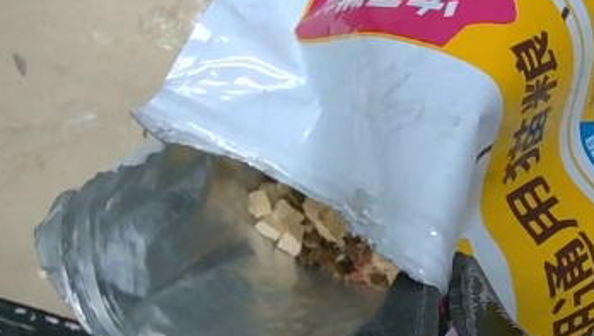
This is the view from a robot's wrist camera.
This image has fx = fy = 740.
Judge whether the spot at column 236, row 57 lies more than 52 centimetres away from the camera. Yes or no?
no
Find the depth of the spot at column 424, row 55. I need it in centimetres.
Close to 16.5 centimetres.
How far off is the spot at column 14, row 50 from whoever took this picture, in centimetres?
Roughly 49.4 centimetres from the viewpoint.
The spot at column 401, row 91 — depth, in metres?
Close to 0.165 metres.
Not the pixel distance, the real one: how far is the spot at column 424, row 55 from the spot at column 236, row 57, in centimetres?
They're about 7.0 centimetres apart.
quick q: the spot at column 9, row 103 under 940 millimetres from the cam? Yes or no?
yes
